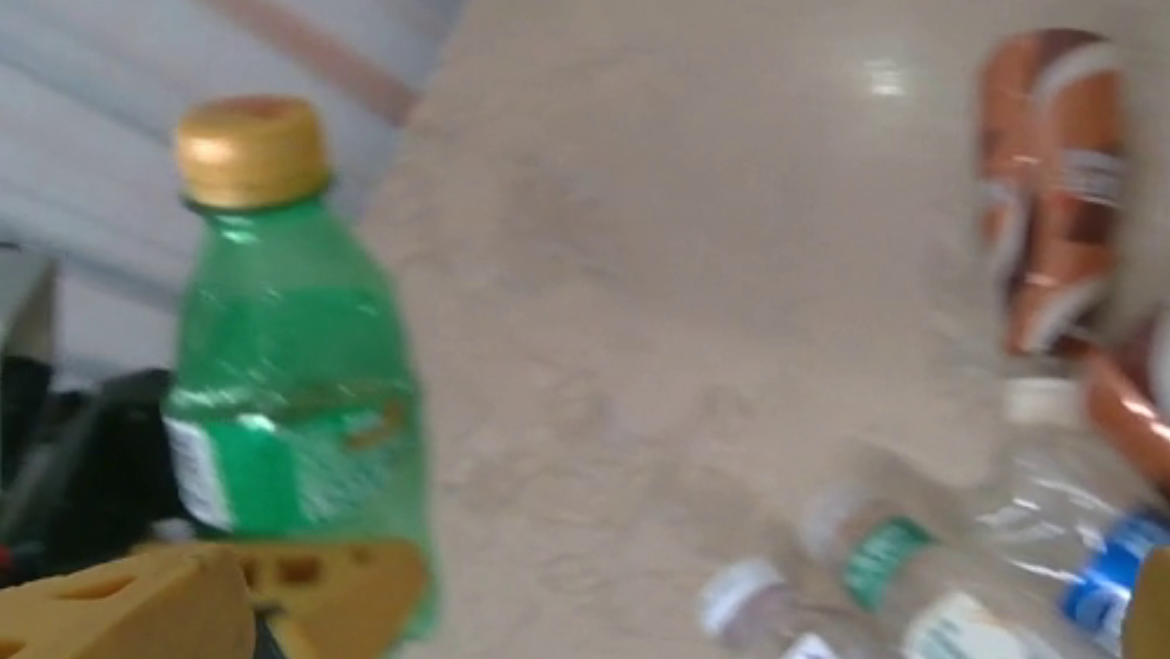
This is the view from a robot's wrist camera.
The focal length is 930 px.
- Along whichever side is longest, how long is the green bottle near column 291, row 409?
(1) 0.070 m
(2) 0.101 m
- (2) 0.101 m
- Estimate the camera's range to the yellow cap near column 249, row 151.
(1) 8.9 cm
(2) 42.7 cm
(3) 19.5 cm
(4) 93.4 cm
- (3) 19.5 cm
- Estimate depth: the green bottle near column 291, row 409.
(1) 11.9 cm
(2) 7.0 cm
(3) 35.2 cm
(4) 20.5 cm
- (4) 20.5 cm
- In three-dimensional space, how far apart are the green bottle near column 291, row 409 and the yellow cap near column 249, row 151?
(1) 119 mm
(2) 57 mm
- (2) 57 mm
